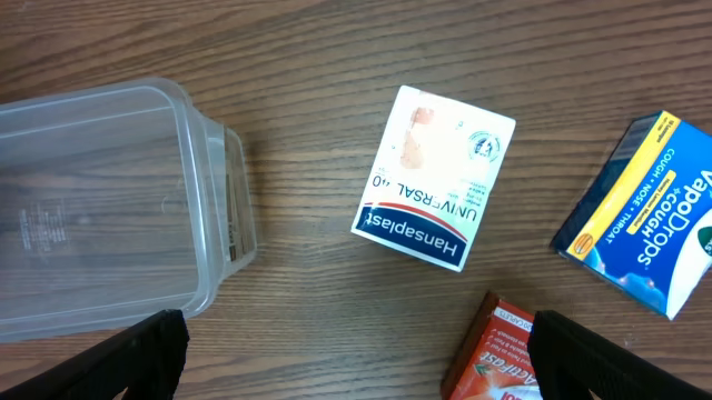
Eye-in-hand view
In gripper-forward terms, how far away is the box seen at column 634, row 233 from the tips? 132 mm.
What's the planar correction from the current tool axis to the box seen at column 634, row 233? 183 mm right / 47 mm down.
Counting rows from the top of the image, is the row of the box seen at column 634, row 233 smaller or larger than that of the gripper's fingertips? Smaller.
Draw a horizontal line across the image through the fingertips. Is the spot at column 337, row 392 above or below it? Below.
